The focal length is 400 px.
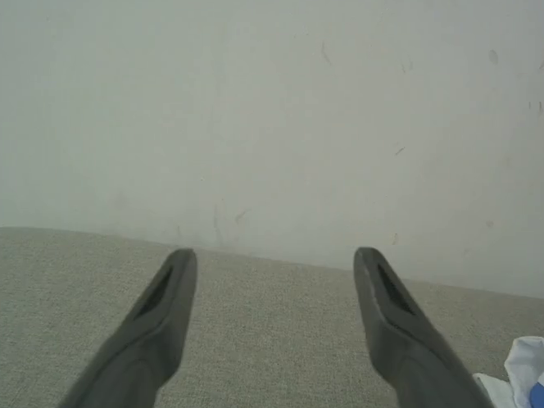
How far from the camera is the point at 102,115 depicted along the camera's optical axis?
558 mm

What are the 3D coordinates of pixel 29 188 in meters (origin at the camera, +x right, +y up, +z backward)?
(-0.358, 0.023, -0.613)

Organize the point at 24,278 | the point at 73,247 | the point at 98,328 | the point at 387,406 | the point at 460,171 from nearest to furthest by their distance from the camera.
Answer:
the point at 387,406 < the point at 98,328 < the point at 24,278 < the point at 73,247 < the point at 460,171

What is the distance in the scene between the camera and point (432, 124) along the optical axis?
51.8cm

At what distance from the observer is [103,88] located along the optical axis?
21.34 inches

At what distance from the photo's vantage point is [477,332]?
368 mm

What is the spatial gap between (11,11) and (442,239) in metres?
0.65

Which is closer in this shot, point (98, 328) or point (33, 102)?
point (98, 328)

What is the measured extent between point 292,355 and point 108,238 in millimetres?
289

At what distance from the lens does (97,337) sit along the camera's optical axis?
0.31 meters

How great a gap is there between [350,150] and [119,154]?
0.32 meters

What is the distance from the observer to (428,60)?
1.603 feet

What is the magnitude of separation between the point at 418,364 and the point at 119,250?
43.0 cm

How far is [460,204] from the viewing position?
55.6 cm

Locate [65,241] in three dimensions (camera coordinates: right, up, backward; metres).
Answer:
(-0.233, -0.043, -0.467)

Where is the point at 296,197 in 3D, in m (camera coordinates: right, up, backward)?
(0.033, 0.008, -0.576)

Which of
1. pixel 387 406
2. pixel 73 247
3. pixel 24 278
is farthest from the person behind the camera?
pixel 73 247

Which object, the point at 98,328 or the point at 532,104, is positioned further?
the point at 532,104

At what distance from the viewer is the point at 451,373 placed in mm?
68

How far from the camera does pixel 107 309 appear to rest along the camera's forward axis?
34.2 cm

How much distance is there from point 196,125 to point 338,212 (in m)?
0.23

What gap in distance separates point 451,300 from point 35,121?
578 mm
